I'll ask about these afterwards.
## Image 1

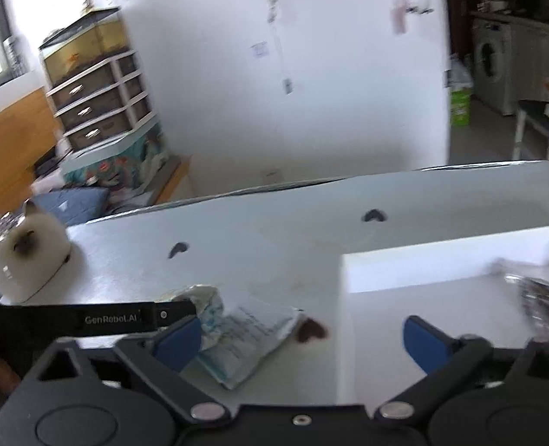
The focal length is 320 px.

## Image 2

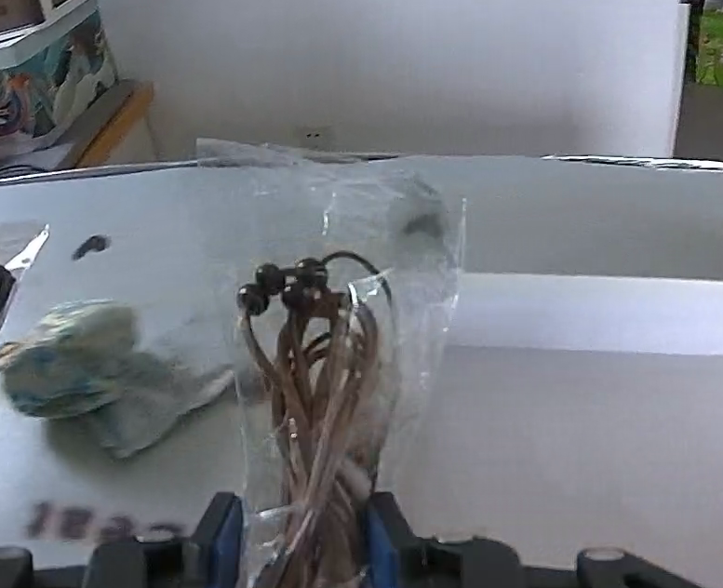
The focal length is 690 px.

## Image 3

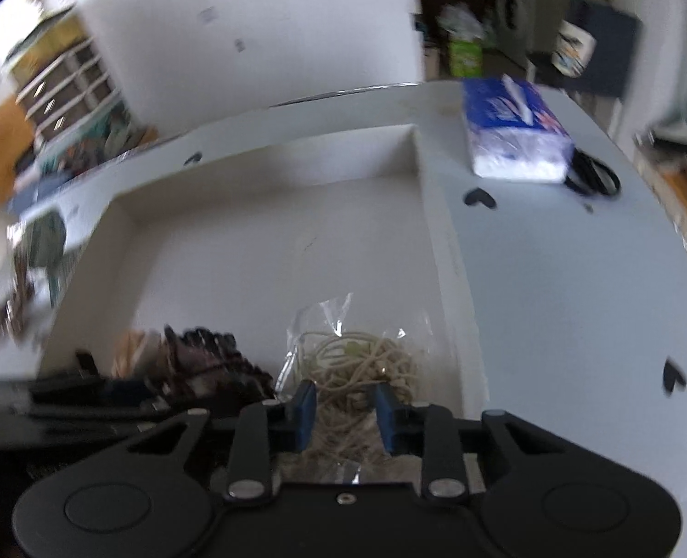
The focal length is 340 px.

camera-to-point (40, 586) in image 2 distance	8.0 centimetres
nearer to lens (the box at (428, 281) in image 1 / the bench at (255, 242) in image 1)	The box
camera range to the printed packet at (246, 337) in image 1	27.9 centimetres
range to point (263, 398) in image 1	23.6 centimetres
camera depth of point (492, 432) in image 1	3.9 centimetres
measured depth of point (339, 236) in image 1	36.9 centimetres
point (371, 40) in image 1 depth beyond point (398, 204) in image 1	58.2 centimetres
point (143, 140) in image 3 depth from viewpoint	113.6 centimetres
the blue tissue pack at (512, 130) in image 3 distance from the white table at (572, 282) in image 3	12.8 centimetres
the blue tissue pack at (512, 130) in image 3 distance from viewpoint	23.3 centimetres
